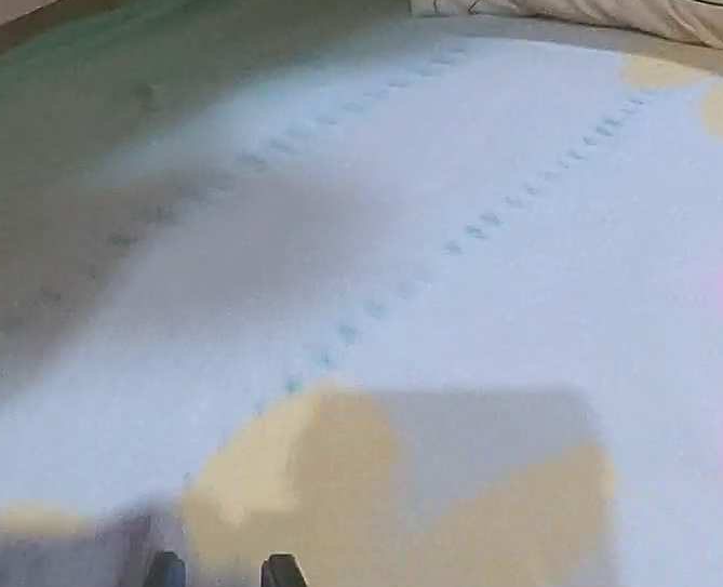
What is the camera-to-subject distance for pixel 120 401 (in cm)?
28.6

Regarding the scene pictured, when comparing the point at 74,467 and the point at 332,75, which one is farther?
the point at 332,75

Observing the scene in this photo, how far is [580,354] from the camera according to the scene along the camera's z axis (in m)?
0.271

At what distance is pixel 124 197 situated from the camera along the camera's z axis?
438mm

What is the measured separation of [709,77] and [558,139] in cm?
14.3

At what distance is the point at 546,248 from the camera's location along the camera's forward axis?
0.332 metres

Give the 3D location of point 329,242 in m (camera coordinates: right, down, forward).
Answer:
(-0.014, -0.022, 0.358)

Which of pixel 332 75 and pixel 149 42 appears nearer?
pixel 332 75

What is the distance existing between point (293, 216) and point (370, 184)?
0.143ft

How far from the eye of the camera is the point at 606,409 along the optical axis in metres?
0.247

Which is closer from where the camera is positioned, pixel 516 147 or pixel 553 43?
pixel 516 147

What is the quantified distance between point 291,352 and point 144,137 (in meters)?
0.271

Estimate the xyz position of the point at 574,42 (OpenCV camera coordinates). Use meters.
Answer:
(0.157, -0.180, 0.552)

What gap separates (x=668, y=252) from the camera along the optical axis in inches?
12.58

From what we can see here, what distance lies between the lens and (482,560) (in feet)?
0.678

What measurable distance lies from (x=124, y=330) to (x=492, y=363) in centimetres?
15.1

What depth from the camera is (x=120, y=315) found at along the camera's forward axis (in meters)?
0.335

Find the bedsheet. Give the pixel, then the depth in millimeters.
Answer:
(415, 272), 329 millimeters
